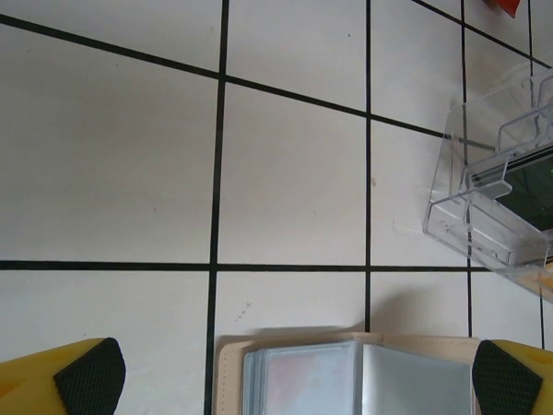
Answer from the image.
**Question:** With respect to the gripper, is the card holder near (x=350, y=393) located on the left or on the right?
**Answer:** Right

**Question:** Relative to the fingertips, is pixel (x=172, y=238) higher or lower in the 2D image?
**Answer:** Higher

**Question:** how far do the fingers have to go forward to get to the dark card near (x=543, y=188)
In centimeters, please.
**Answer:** Approximately 15.6 centimeters

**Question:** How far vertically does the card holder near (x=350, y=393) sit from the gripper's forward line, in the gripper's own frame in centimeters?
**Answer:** 10.4 centimeters down

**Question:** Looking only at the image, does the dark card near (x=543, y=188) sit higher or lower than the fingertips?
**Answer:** Higher

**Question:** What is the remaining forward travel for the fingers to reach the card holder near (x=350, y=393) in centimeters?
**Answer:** Approximately 7.2 centimeters

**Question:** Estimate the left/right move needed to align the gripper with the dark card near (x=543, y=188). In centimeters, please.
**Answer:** 16.3 centimeters right

